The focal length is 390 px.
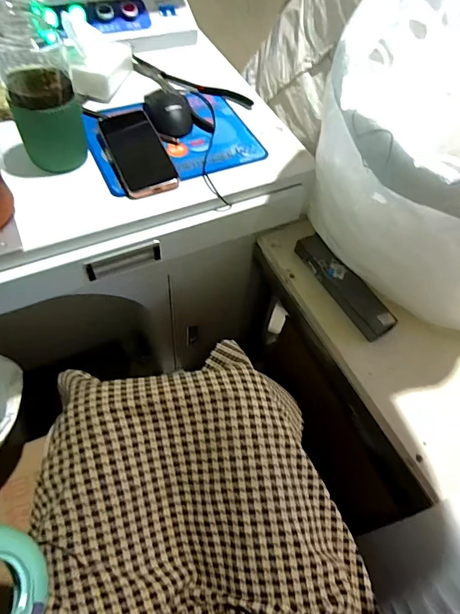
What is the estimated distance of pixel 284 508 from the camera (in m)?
0.435

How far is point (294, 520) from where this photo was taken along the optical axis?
0.433 meters

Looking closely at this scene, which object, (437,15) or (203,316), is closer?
(437,15)

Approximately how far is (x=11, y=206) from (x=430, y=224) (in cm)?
50.0

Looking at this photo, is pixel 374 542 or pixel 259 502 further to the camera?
pixel 374 542

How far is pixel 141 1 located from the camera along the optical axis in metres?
0.736

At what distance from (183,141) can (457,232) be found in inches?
16.48

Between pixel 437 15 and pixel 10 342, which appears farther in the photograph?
pixel 10 342

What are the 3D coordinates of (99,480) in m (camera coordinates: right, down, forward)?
(-0.143, 0.189, 0.430)

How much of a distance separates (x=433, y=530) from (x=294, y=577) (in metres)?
0.197

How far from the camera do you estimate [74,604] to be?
0.386 metres

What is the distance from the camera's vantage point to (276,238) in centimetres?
67.9

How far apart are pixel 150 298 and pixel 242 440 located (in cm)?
32.6

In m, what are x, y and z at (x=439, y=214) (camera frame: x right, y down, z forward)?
(0.201, -0.088, 0.378)

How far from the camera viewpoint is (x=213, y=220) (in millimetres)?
591

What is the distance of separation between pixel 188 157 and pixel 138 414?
0.381 meters

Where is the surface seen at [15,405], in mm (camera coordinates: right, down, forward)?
(-388, 178, 713)

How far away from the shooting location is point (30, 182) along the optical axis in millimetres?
550

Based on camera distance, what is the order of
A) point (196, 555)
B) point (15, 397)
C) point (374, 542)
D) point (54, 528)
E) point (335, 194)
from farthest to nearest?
point (15, 397) → point (374, 542) → point (335, 194) → point (196, 555) → point (54, 528)

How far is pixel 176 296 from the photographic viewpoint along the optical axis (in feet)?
2.383

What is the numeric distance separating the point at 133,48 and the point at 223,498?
0.777 m

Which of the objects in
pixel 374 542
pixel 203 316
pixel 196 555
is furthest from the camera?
pixel 203 316

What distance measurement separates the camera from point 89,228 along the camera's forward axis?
1.709 feet
